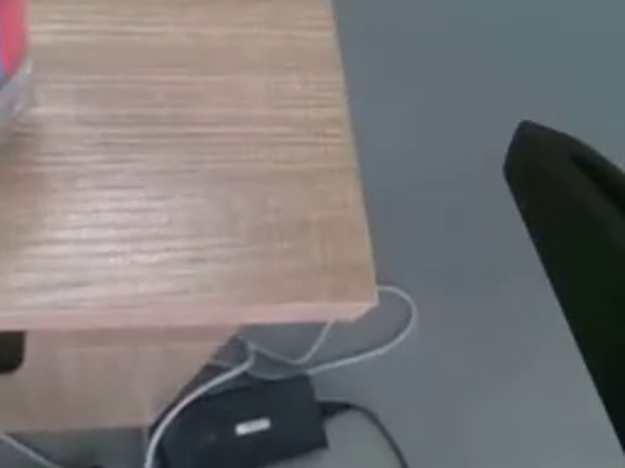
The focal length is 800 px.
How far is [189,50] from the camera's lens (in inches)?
13.89

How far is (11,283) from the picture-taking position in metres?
0.298

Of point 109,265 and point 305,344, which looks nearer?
point 109,265

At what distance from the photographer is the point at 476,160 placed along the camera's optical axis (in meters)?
1.278

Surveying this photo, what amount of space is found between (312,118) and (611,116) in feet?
3.703

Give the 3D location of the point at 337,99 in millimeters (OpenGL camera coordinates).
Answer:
(9, 60, -365)

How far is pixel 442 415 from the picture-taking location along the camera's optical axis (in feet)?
3.758

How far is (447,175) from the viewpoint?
1.250 meters

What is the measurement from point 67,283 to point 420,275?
920 mm

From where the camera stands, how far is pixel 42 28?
0.334m

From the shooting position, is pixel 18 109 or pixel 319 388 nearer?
pixel 18 109

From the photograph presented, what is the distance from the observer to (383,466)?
43.07 inches

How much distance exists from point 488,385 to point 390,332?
5.90 inches

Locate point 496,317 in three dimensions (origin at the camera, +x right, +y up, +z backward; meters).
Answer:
(0.246, -0.115, -1.211)

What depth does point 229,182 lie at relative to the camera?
338mm

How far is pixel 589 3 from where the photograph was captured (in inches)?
56.79

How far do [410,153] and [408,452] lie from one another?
431 millimetres

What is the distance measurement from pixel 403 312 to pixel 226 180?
0.855m

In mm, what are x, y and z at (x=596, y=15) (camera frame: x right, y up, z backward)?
(456, 364, -1439)

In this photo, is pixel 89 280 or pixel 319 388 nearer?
pixel 89 280

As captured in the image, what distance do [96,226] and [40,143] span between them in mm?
44
